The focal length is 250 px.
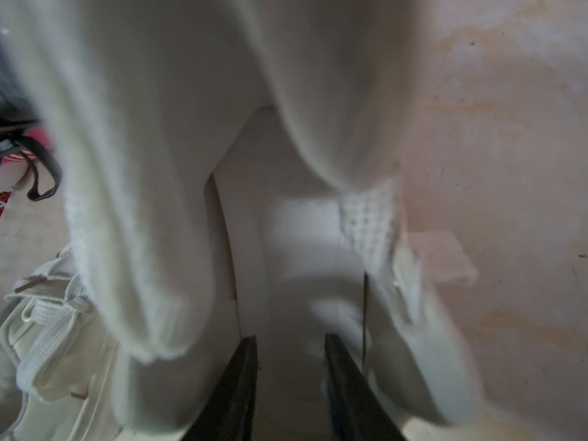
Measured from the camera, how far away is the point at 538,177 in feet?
0.491

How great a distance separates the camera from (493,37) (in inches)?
6.96

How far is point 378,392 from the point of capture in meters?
0.082

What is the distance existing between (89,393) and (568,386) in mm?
311

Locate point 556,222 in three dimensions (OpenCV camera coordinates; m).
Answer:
(0.148, 0.001, 0.142)

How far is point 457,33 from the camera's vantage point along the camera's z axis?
187 millimetres

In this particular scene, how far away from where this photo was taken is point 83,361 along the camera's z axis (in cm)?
18.8

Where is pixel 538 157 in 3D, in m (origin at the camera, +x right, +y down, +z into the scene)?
(0.147, -0.036, 0.152)

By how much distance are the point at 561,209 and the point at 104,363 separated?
1.096 feet

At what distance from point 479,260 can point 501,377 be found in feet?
0.192

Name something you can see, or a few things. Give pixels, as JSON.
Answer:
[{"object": "tongue", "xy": [300, 235]}]

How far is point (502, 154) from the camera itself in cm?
15.9

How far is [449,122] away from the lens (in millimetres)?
176

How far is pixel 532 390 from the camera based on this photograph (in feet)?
0.431

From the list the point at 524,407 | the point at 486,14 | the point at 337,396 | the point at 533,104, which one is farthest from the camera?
the point at 486,14

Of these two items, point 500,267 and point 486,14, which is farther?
point 486,14

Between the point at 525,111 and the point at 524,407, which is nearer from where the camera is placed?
the point at 524,407

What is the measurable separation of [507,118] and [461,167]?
0.130 ft
